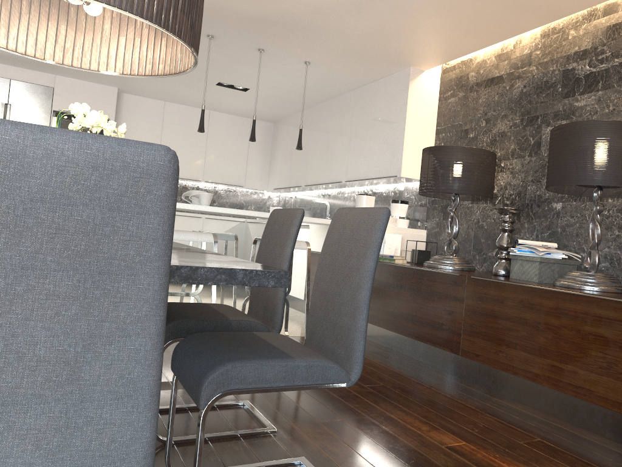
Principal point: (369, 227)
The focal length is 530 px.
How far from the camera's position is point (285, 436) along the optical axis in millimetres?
2246

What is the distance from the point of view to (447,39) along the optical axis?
4.26 metres

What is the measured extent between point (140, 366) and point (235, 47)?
4566mm

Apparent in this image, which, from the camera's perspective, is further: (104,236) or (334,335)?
(334,335)

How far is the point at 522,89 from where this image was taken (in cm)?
421

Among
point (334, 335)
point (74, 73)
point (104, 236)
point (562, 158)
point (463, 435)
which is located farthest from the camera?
point (74, 73)

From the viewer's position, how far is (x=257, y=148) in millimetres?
8035

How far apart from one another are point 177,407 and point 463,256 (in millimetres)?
2830

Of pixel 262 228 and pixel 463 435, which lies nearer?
pixel 463 435

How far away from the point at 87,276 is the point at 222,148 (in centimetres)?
731

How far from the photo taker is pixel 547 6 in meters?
3.54

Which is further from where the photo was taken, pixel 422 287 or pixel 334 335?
pixel 422 287

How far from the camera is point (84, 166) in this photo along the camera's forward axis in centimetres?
74

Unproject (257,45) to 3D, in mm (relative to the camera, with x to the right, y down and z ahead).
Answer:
(-1005, -1638, 4806)

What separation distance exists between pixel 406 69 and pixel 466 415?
3376mm

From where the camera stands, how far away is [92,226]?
767 millimetres

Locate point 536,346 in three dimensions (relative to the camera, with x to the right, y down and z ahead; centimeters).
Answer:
(92, 66, 297)

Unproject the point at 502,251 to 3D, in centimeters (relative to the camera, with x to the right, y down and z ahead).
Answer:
(93, 16, 377)

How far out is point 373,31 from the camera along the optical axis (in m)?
4.24

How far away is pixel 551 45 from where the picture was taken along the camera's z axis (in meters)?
3.99

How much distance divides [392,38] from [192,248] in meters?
2.96

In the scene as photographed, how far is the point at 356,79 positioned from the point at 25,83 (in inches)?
158

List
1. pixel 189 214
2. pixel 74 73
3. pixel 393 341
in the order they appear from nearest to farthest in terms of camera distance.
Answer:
pixel 393 341, pixel 74 73, pixel 189 214
